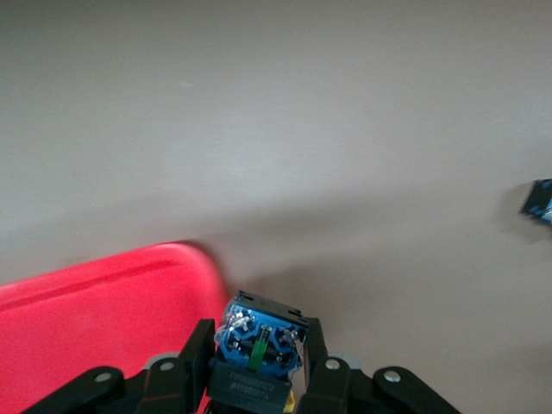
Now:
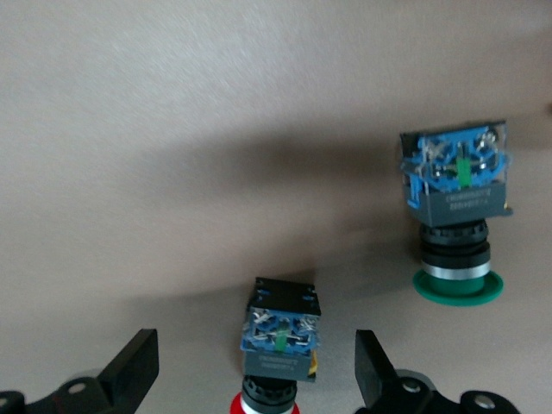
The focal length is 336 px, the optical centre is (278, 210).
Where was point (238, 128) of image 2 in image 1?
[512, 339]
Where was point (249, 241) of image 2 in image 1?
[511, 397]
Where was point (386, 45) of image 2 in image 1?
out of view
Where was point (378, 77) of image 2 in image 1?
out of view
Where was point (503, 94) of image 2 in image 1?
out of view
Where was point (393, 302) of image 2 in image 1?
out of view
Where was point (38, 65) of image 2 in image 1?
[423, 310]
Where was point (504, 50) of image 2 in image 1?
out of view
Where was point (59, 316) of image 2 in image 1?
out of view
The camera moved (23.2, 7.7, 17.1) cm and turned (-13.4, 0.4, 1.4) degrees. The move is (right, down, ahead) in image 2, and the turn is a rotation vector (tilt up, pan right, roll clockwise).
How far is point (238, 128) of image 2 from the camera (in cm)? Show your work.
Same point in image 1: (512, 339)
Lens distortion: small
Corrected for the turn = (512, 339) rotated by (13.4, -0.4, -1.4) degrees = (497, 249)
Disparity in x = 497 - 238 = 259 px
Pixels from centre = 497 - 278 = 219 px
Depth = (focal length · move right - pixels from centre · move ahead) / disparity = (336 · 23.2 - 219 · 17.1) / 259 = (7795.2 - 3744.9) / 259 = 4050.3 / 259 = 15.6 cm
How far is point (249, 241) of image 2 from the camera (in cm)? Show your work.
Same point in image 1: (511, 397)
Lens distortion: small
Corrected for the turn = (511, 397) rotated by (13.4, -0.4, -1.4) degrees = (490, 299)
Disparity in x = 490 - 249 = 241 px
Pixels from centre = 490 - 278 = 212 px
Depth = (focal length · move right - pixels from centre · move ahead) / disparity = (336 · 23.2 - 212 · 17.1) / 241 = (7795.2 - 3625.2) / 241 = 4170 / 241 = 17.3 cm
